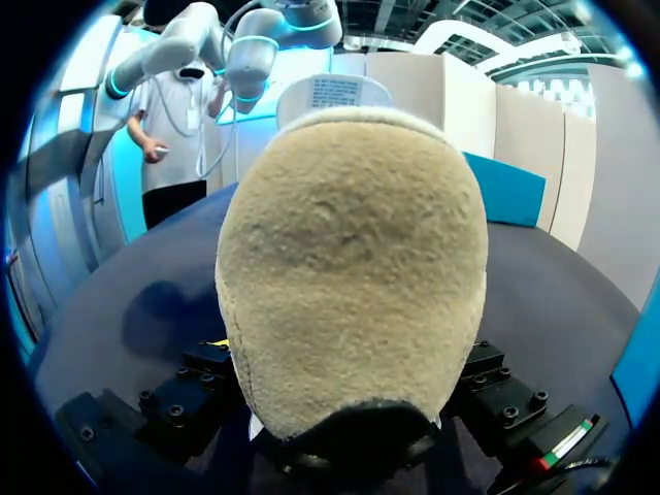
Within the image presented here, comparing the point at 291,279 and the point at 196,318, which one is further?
the point at 196,318

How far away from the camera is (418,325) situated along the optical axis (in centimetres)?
4.5

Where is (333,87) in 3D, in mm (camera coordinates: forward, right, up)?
(108, -7, 106)

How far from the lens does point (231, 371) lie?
0.065 metres

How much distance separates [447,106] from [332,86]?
5.830ft

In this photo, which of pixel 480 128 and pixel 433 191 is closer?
pixel 433 191

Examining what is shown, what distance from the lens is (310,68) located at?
48.66 inches

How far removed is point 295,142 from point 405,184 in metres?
0.026

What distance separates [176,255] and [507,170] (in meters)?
0.629

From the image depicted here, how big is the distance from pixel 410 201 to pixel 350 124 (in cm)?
2.1

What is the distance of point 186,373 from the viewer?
5.4 cm

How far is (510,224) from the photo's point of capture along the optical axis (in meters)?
0.416

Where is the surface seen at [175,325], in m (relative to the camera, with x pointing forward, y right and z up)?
(0.130, -0.137, -0.058)

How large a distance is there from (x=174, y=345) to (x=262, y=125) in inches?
77.93

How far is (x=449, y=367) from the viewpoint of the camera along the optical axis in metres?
0.047

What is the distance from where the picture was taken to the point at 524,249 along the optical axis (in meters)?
0.291

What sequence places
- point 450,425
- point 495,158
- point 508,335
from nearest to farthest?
1. point 450,425
2. point 508,335
3. point 495,158

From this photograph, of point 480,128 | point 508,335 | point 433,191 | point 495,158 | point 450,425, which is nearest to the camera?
point 433,191

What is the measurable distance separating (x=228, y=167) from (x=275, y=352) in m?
2.180

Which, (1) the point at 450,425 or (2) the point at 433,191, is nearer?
(2) the point at 433,191

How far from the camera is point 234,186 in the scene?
0.671 metres

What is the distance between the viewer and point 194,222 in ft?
1.136

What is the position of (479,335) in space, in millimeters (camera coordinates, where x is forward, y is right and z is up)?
(138, 105, -64)
